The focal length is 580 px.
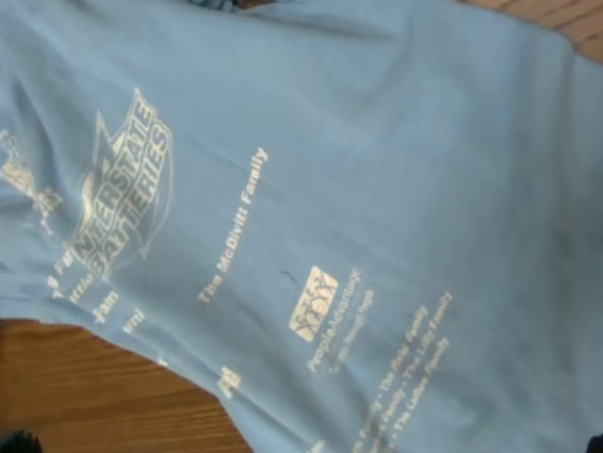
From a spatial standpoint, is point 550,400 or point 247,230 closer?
point 550,400

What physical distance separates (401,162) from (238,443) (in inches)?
8.34

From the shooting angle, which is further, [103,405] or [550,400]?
[103,405]

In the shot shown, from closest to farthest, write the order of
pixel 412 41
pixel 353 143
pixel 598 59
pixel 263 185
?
pixel 598 59 → pixel 412 41 → pixel 353 143 → pixel 263 185

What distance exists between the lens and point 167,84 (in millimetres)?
334

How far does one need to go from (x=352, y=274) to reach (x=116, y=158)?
164mm

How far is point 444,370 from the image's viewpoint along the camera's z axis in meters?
0.304

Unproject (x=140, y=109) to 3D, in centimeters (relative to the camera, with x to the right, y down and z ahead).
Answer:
(-9.5, -6.9, 34.5)

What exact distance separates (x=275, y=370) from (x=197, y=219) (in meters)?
0.102

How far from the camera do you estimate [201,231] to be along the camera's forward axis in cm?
34.6

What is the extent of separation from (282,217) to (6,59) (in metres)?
0.214

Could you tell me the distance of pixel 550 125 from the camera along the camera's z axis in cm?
25.9

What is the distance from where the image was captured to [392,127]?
288 millimetres

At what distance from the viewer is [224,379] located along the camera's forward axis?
0.364 metres

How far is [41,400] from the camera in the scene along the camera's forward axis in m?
0.438

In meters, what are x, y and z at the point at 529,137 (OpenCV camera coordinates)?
(0.105, -0.041, 0.264)

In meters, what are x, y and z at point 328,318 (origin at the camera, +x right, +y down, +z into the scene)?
(0.016, 0.053, 0.325)

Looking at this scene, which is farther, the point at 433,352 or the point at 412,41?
the point at 433,352

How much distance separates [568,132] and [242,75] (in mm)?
167

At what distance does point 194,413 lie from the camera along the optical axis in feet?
1.248

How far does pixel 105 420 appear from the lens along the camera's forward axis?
16.33 inches

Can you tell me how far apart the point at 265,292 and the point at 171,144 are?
103 millimetres

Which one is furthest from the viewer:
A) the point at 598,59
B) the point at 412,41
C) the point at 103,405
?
the point at 103,405
